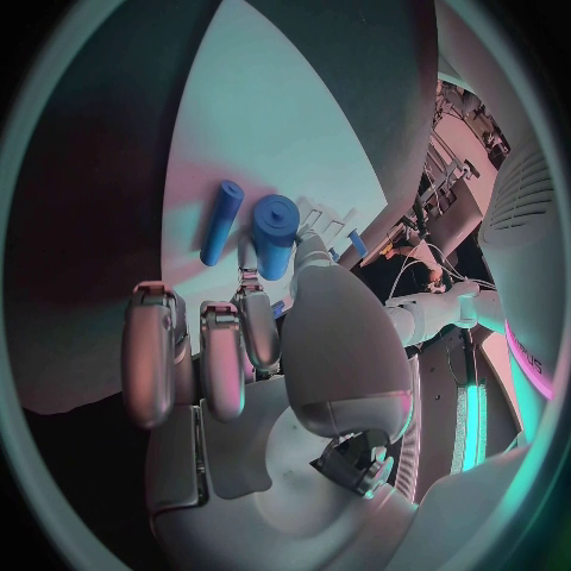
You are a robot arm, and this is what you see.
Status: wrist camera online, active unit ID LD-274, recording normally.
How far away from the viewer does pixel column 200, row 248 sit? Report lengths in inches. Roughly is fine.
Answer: 4 inches
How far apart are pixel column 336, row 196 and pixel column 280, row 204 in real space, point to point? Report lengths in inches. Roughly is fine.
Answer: 3 inches
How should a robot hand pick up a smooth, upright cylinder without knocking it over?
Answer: Grip its sides gently and lift straight up.
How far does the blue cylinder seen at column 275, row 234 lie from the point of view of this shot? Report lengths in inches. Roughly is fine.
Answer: 4 inches
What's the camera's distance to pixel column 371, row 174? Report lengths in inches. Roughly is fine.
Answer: 7 inches
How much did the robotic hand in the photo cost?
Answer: The photo can't show what the hand cost.
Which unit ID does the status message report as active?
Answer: The active unit ID is LD-274.
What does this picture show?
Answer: A round, fisheye-style view shows a pale robotic hand with metallic fingers reaching toward blue cylindrical objects on a light surface, with cables and equipment in the background.
